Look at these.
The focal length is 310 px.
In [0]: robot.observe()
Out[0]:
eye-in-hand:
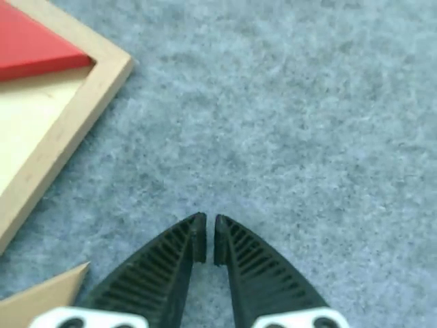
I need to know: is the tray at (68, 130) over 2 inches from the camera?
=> yep
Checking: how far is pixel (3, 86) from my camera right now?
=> Estimated at 4.8 inches.
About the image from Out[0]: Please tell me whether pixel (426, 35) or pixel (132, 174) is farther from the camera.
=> Pixel (426, 35), I'd say.
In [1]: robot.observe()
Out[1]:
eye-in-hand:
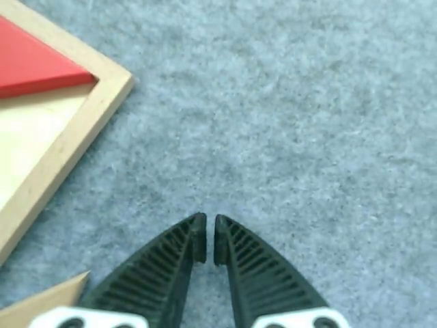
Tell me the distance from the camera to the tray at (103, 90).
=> Approximately 5.0 inches.
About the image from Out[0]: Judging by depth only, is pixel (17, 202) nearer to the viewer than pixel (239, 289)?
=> nope
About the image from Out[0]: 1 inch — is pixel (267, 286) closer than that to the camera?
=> nope
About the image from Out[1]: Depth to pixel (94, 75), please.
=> It's 5.0 inches away.
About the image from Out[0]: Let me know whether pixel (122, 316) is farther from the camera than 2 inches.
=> yep
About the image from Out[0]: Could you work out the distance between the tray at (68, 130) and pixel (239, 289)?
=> About 3.4 inches apart.
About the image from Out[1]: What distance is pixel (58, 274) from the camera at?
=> 4.8 inches.
